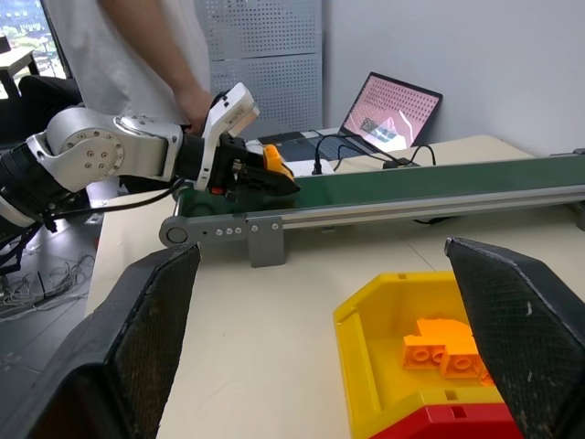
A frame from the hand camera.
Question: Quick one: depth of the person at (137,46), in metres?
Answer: 0.701 metres

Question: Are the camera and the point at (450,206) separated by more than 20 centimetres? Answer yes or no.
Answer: Yes

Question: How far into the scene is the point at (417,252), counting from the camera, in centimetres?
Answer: 46.0 centimetres

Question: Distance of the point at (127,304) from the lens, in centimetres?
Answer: 6.6 centimetres

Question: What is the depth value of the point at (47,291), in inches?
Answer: 58.0 inches

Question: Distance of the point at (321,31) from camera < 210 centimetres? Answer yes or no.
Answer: Yes

